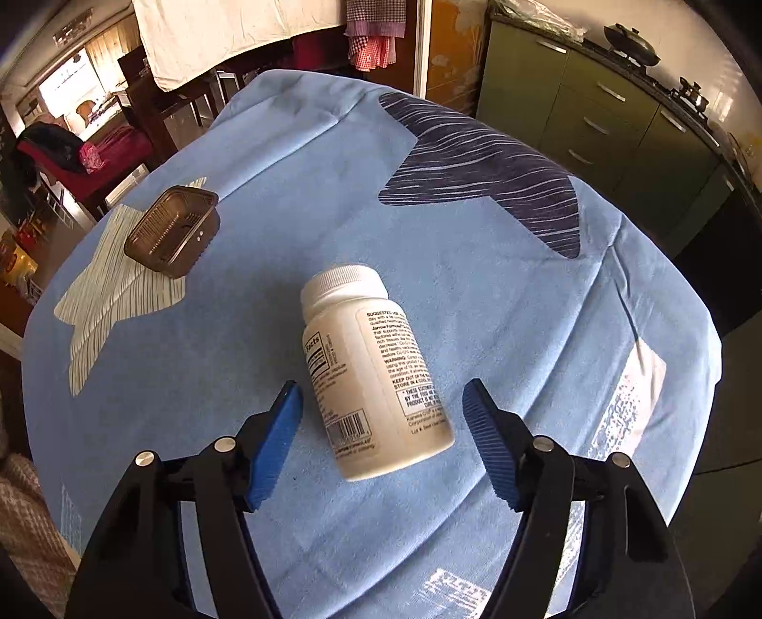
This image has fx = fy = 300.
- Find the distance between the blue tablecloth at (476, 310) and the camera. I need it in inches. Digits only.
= 6.2
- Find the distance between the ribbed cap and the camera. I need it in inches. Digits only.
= 4.7
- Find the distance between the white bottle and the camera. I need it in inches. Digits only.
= 3.8
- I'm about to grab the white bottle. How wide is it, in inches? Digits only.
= 1.6
